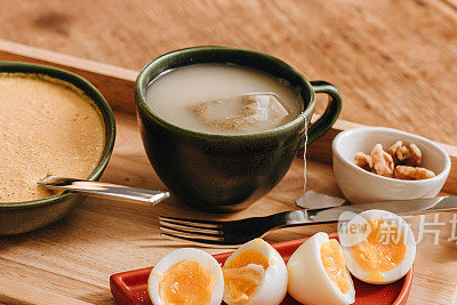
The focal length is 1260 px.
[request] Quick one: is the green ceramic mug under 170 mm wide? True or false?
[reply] true
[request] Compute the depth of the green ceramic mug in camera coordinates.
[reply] 723 mm
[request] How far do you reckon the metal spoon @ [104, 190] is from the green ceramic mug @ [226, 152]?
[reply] 74 mm
